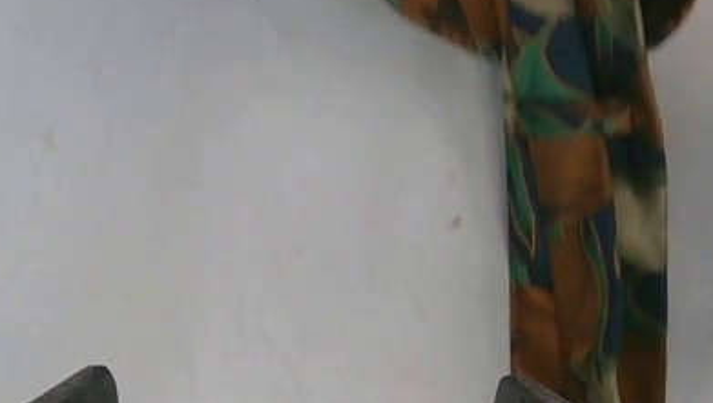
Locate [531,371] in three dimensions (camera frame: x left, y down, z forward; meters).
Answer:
(-0.081, 0.079, 0.364)

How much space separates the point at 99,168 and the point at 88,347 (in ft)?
0.23

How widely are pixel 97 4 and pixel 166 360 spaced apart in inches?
5.72

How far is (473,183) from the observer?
36.5cm

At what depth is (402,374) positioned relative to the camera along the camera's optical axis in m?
0.35

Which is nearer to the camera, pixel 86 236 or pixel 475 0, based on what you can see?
pixel 86 236

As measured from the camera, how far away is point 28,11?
30.8 centimetres

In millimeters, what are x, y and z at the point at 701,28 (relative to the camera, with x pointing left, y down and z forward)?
(-171, -85, 413)

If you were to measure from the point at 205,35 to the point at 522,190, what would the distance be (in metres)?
0.15

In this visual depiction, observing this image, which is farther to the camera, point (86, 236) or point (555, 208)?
point (555, 208)

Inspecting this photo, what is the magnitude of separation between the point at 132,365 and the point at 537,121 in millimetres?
193

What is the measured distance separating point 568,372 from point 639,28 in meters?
0.15

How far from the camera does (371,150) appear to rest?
0.35 metres

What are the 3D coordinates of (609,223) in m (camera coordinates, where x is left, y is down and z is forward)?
(-0.103, 0.010, 0.329)

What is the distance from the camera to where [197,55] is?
32.9 centimetres

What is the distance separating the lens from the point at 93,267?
30.8 centimetres

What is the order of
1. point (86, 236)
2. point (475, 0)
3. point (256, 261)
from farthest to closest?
point (475, 0) → point (256, 261) → point (86, 236)

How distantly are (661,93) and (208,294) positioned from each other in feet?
0.80

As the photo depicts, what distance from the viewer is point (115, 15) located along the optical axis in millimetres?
319

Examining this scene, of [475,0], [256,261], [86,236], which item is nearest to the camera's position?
[86,236]

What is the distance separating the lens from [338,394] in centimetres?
33.6

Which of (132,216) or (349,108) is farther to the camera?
(349,108)

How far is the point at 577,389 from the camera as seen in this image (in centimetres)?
35.4
